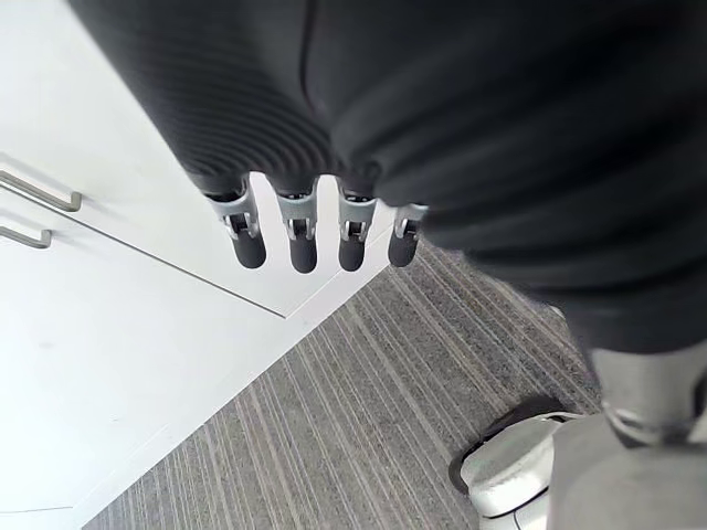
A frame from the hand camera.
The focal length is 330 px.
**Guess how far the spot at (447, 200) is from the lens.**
approx. 7.2 cm

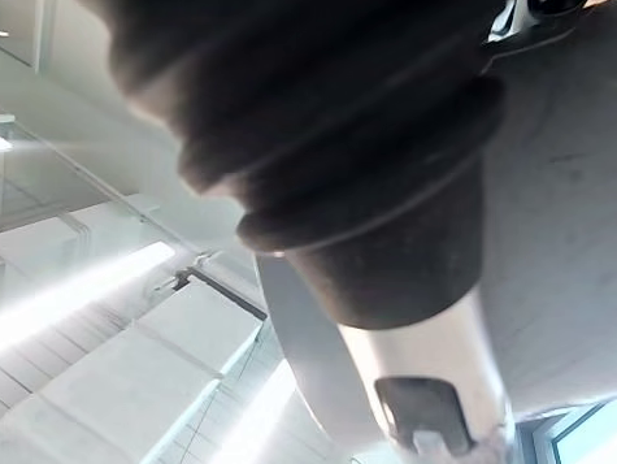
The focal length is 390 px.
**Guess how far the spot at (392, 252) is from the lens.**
approx. 6.6 cm

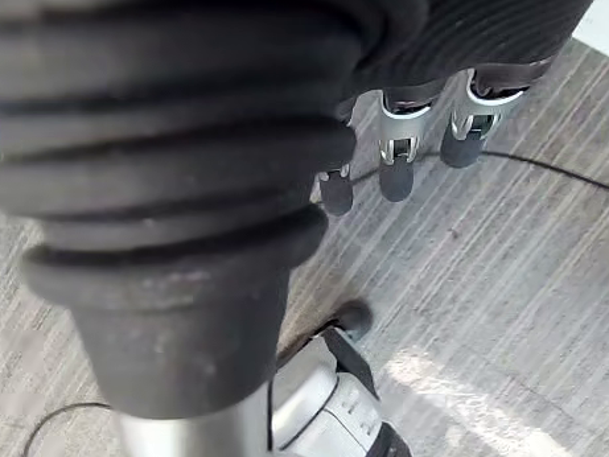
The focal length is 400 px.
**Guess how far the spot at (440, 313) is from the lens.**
approx. 58.7 cm

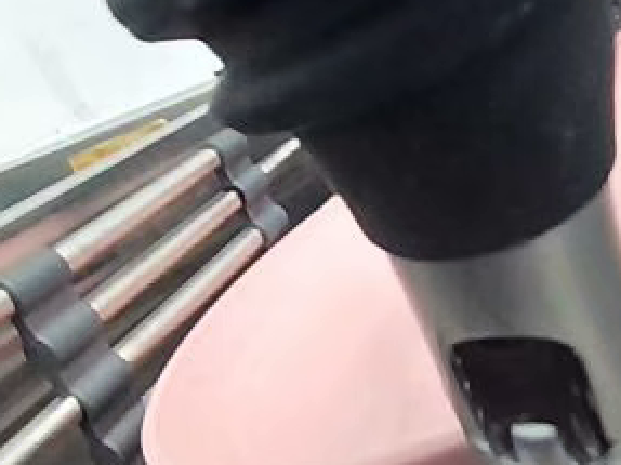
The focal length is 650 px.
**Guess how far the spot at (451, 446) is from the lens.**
approx. 9.6 cm

